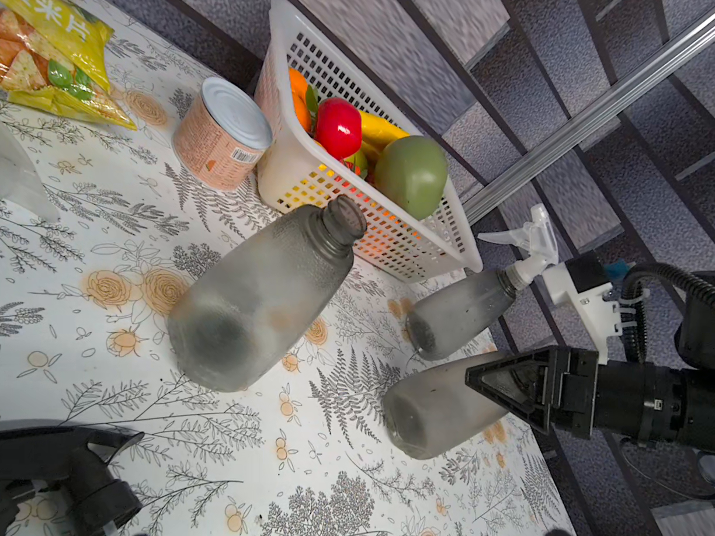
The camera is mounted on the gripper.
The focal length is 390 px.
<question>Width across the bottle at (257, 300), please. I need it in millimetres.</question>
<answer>about 66 millimetres</answer>
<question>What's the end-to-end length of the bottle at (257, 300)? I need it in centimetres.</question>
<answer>about 15.9 centimetres</answer>
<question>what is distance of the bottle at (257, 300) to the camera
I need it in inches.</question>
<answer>about 9.2 inches</answer>
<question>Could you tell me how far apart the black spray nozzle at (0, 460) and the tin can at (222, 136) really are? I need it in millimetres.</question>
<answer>about 280 millimetres</answer>
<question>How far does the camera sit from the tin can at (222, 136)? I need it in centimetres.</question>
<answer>about 35.2 centimetres</answer>
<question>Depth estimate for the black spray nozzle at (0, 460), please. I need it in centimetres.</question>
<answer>about 18.0 centimetres</answer>
